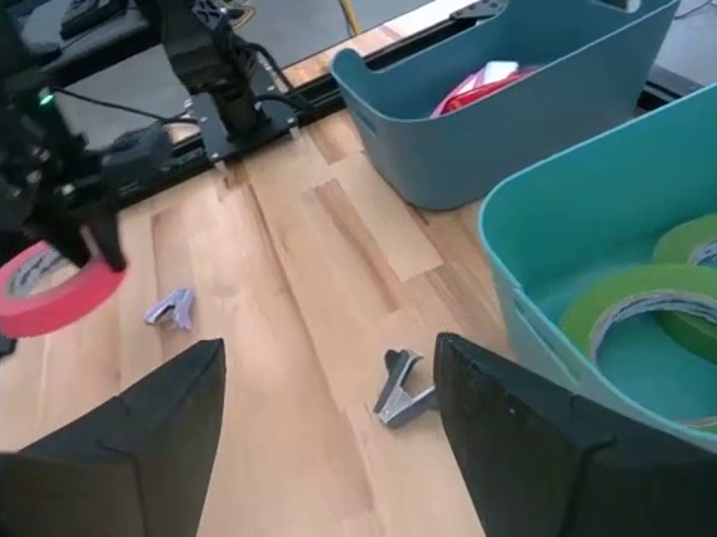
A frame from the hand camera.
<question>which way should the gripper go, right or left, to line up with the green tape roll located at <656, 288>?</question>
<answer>right</answer>
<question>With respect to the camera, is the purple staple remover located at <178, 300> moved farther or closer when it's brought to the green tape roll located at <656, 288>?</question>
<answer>closer</answer>
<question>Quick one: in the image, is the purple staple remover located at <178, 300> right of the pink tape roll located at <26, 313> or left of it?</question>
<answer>right</answer>
